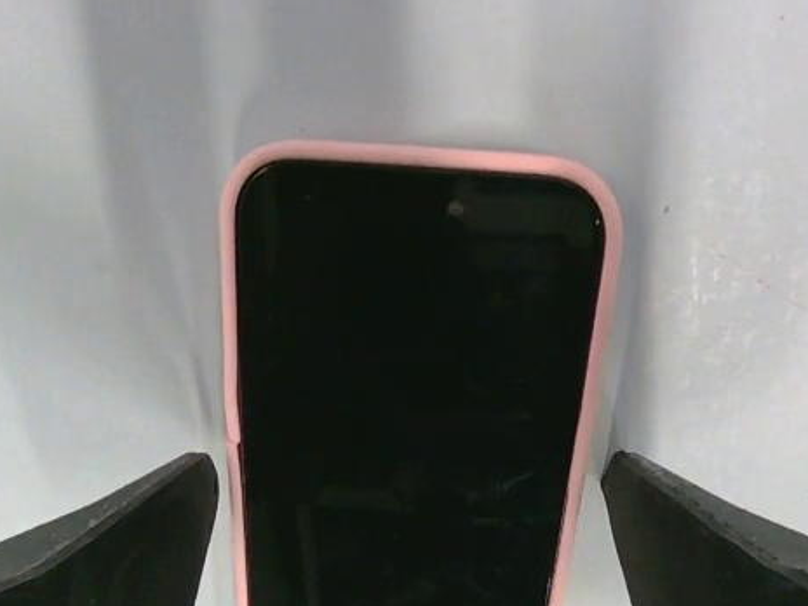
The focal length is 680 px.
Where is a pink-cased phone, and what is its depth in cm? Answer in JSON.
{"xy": [324, 154], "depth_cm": 13.1}
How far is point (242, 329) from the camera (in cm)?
14.1
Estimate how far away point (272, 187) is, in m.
0.130
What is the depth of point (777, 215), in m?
0.130
